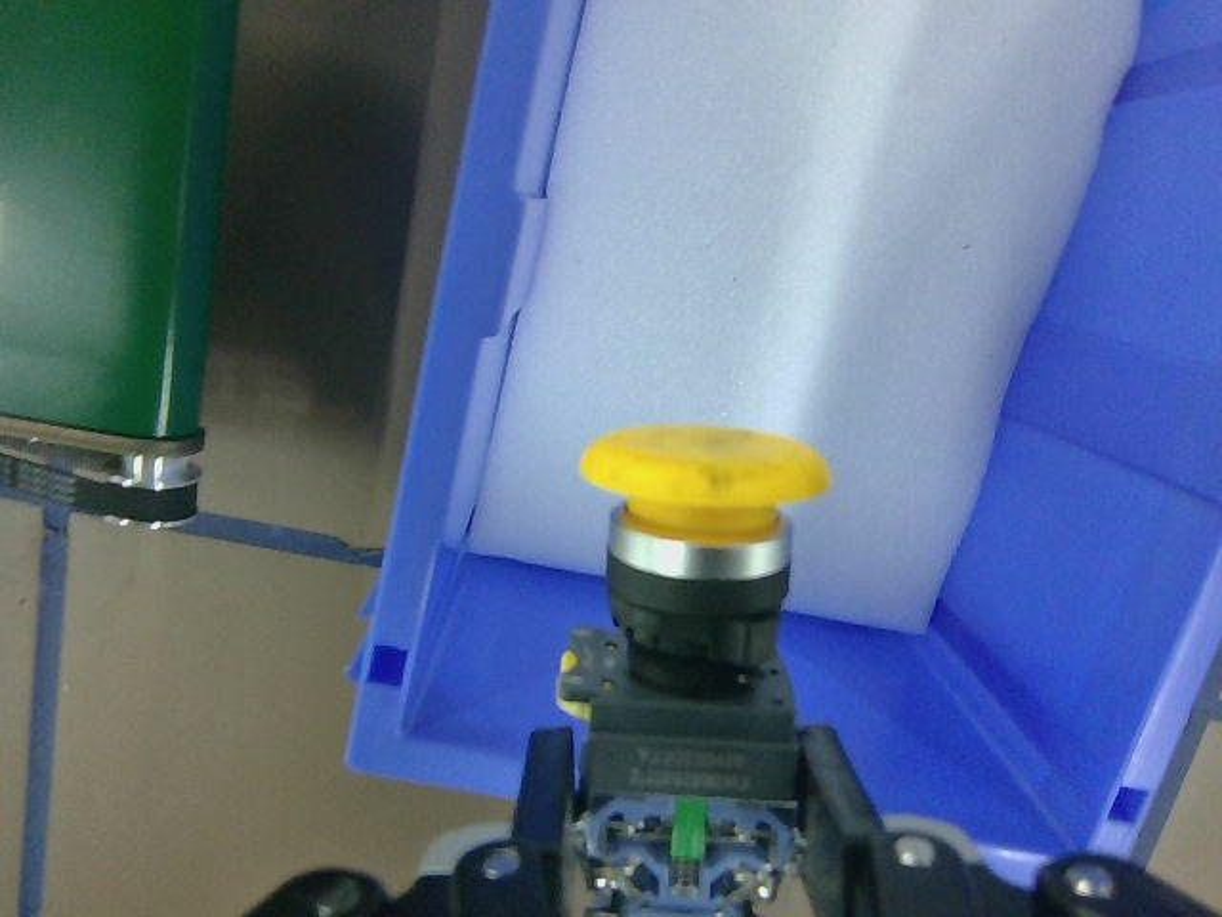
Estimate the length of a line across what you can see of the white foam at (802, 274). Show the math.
Physical size ≈ 16.9 cm
Opposite edges: (547, 219), (1028, 324)
Size in the image = √((1028 - 547)² + (324 - 219)²) = 492 px
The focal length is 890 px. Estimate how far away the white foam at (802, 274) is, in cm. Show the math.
Depth = focal length × physical size / size in the image = 890 × 16.9 / 492 = 30.6 cm
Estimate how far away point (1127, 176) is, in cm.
27.6
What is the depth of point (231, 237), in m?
0.314
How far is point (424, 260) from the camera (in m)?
0.319
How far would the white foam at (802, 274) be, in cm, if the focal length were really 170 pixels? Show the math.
Depth = focal length × physical size / size in the image = 170 × 16.9 / 492 = 5.8 cm
